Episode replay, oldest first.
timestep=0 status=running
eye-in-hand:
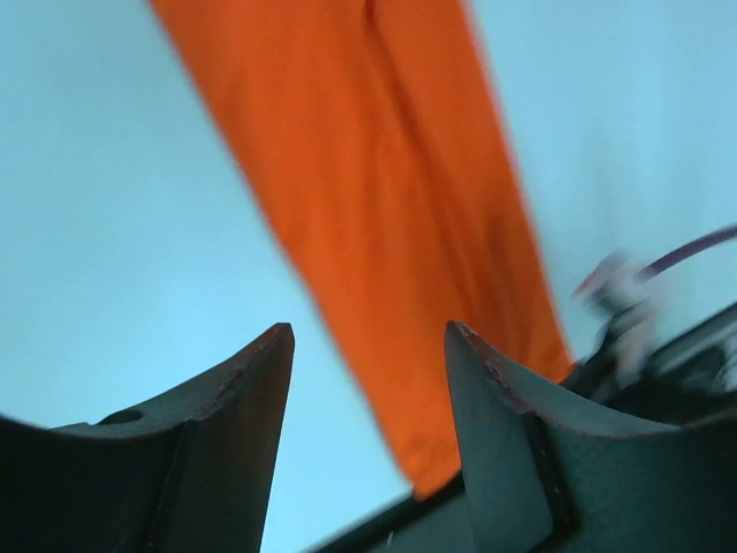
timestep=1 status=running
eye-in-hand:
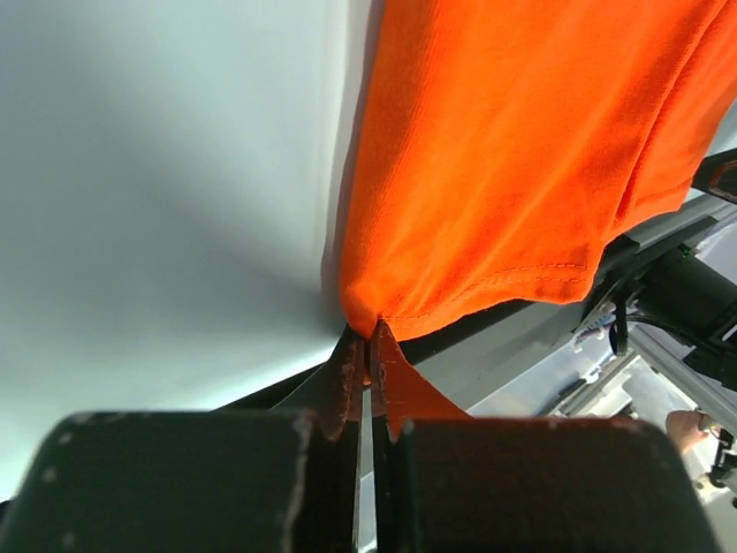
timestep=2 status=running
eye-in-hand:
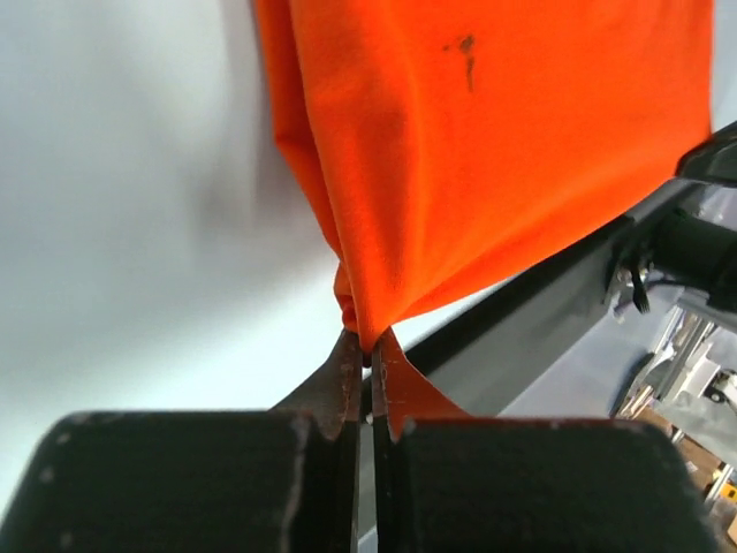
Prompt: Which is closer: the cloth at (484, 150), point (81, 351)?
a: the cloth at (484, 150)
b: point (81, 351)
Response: b

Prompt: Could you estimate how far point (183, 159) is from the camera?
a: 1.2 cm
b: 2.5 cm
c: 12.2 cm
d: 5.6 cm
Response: c

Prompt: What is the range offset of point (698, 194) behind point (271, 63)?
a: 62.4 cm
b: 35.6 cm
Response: b

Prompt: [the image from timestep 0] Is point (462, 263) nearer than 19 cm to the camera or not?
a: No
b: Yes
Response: a

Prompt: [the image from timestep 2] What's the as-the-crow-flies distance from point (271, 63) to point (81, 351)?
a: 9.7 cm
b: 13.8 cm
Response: a

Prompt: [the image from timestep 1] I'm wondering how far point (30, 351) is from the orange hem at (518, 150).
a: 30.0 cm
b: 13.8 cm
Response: b

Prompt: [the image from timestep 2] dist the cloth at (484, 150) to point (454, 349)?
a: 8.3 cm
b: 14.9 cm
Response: b

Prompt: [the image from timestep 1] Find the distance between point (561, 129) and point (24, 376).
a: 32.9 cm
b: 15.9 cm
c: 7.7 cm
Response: b

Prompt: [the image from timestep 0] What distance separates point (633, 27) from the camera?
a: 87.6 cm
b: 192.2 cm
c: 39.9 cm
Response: c

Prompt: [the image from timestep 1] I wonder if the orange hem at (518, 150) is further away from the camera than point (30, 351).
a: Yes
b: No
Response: a

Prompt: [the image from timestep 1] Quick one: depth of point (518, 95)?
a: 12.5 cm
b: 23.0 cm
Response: a

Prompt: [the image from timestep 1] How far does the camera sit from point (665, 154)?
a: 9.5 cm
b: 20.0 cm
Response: b

